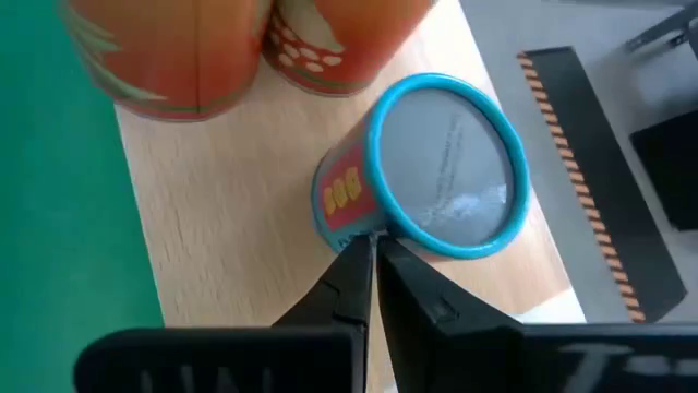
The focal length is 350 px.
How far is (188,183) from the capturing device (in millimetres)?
136

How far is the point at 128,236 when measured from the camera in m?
0.25

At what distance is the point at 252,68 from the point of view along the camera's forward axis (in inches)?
5.48

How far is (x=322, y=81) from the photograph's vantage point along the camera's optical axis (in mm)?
155

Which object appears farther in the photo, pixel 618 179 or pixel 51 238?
pixel 618 179

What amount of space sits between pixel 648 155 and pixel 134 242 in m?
2.30

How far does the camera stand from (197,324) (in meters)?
0.12

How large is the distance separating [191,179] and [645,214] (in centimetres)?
223.5

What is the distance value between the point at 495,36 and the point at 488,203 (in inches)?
75.61

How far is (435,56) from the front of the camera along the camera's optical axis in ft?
0.66

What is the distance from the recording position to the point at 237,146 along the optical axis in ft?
0.48

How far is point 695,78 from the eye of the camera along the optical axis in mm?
2302

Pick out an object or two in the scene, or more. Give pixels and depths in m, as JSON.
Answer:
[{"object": "blue-rimmed can", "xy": [437, 169], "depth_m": 0.111}]

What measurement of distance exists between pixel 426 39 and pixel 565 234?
1602mm

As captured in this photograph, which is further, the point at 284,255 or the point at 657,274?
the point at 657,274

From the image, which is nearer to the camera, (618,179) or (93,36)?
(93,36)

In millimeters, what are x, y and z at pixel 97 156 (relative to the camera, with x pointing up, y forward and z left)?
(27, 254, 180)

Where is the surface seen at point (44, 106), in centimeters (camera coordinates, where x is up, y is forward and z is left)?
(6.2, 24.9, 21.5)
